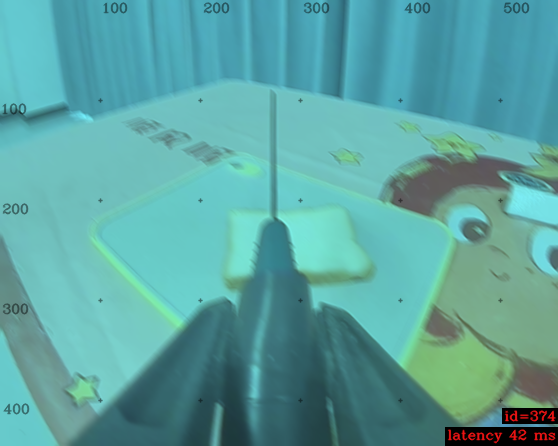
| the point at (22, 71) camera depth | 235.8 cm. |
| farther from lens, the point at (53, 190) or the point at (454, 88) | The point at (454, 88). |
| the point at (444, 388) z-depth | 16.0 cm. |
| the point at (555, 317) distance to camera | 18.2 cm. |
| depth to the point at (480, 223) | 26.9 cm. |
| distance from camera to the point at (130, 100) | 196.6 cm. |
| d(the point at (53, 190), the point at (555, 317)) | 45.9 cm. |
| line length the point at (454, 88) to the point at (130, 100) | 196.1 cm. |
